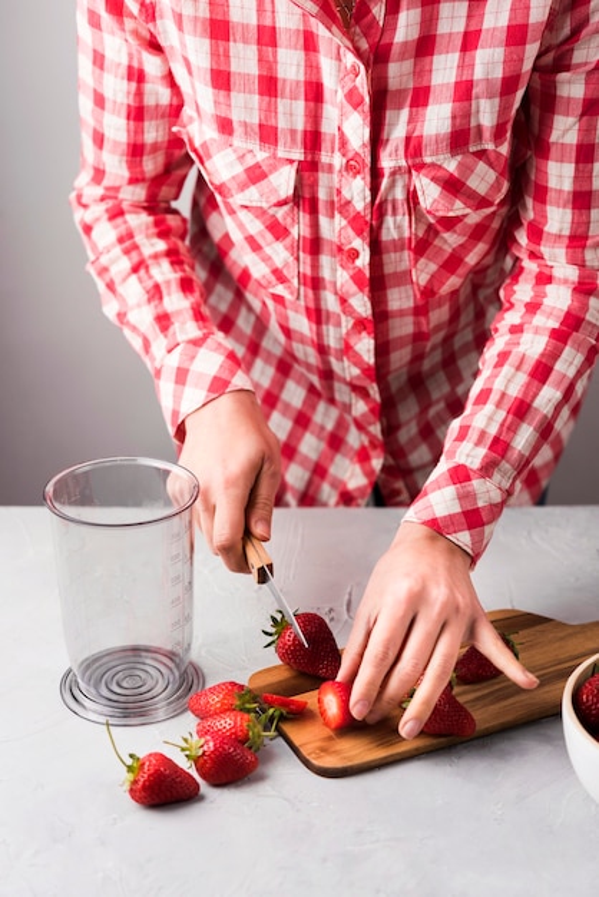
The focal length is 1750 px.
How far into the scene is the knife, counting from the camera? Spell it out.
one hundred sixteen centimetres
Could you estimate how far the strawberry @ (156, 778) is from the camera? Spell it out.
one hundred four centimetres
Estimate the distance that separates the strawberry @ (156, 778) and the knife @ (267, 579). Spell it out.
seventeen centimetres
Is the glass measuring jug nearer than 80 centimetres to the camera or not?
no
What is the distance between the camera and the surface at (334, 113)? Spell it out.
one hundred twenty-five centimetres
